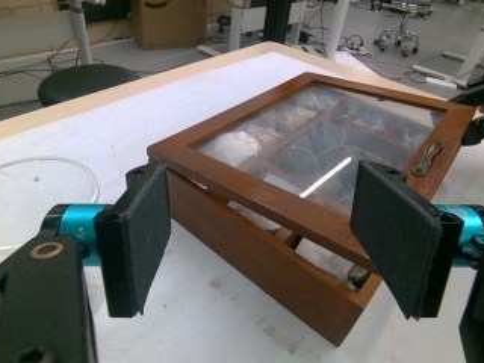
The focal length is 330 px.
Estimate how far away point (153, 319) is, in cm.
22.1
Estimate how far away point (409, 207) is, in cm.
8.0
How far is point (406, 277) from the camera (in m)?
0.080
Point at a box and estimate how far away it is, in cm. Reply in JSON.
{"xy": [170, 20], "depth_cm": 257.3}
